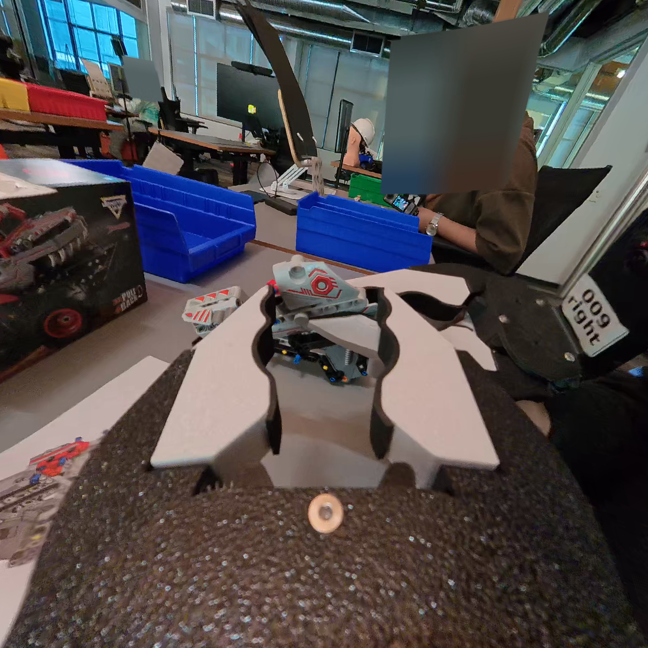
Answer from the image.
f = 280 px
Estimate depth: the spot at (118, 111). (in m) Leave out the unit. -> 3.872
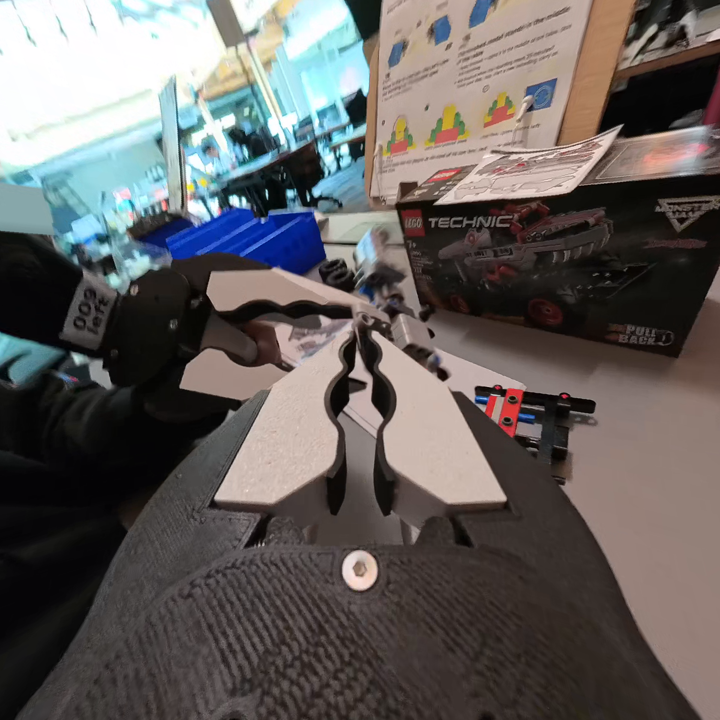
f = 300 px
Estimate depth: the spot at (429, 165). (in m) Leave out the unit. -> 0.428
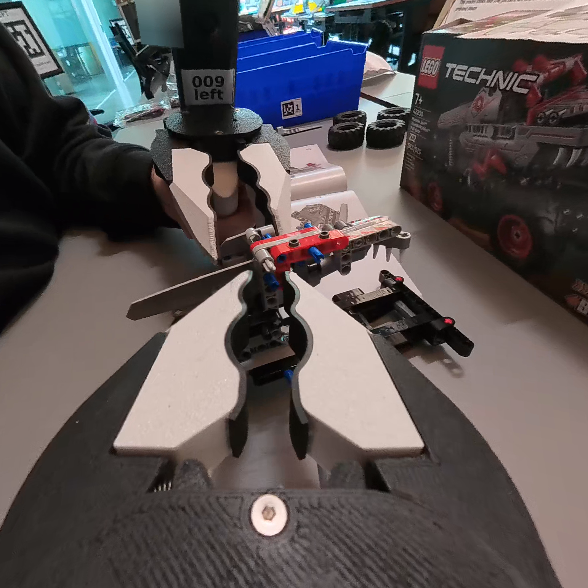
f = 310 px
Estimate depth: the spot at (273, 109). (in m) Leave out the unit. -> 0.588
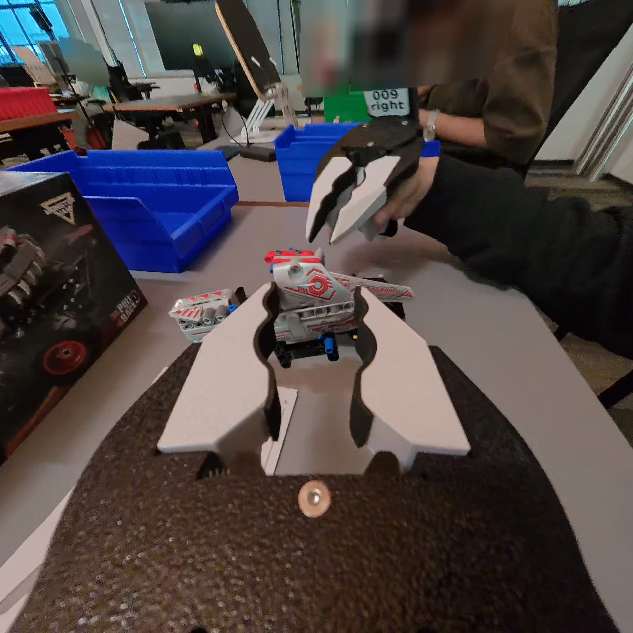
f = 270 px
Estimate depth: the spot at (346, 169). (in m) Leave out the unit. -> 0.243
